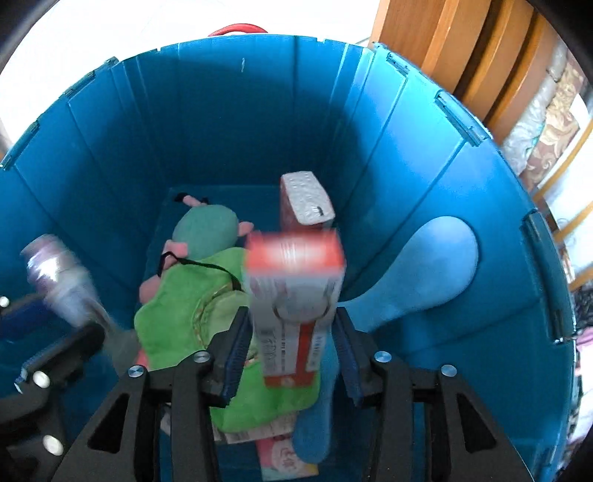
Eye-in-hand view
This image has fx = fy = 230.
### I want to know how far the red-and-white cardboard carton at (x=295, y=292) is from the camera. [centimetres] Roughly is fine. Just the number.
9

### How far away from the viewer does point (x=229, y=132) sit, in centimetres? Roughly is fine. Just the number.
34

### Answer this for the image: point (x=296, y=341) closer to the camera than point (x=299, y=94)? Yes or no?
Yes

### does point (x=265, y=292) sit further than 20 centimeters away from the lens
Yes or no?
No

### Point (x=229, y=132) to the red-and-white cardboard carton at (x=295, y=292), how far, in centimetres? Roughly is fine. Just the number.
34

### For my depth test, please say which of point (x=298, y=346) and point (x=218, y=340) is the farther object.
point (x=298, y=346)

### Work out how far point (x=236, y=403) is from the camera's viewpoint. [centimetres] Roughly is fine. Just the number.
17

